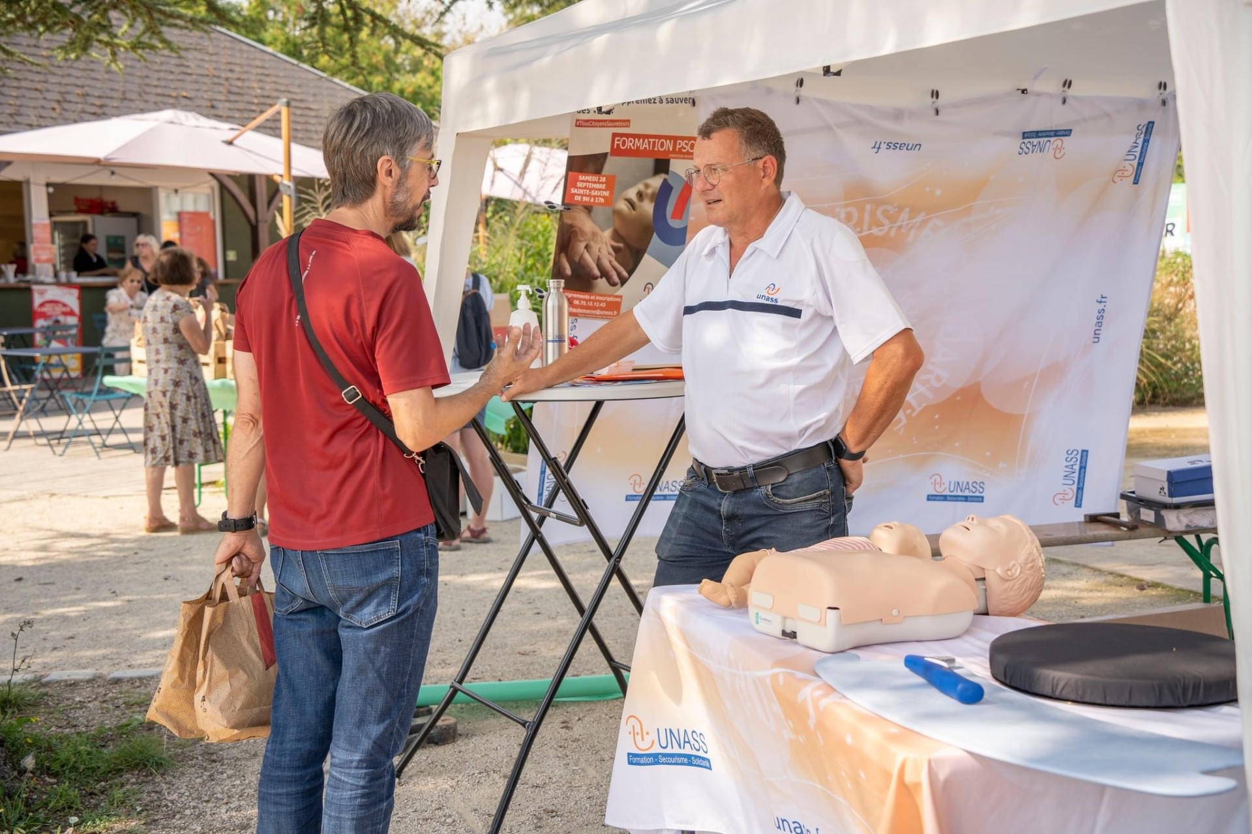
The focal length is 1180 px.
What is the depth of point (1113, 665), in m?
1.777
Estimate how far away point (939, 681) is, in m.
1.784
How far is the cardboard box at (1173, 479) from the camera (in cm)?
416.8
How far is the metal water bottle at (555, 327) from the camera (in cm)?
372.9
